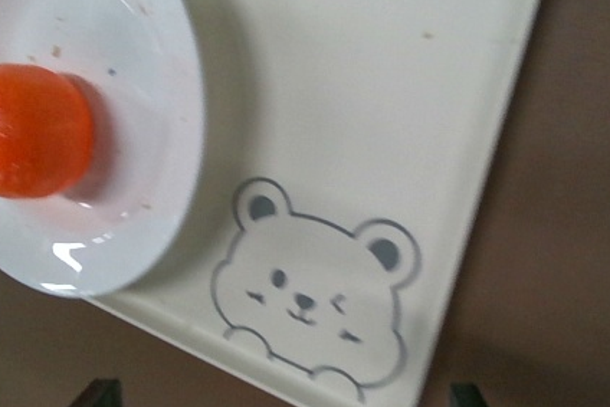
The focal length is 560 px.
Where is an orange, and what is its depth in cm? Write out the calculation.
Pixel: (17, 122)
Edge pixels: (18, 65), (18, 197)
Size in the image = 197 - 65 = 132 px
Actual size: about 7.0 cm
Depth = focal length * actual size / size in the image = 560 * 7.0 / 132 = 29.7 cm
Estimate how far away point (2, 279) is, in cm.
39.8
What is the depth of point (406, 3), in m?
0.240
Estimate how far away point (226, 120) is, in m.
0.290
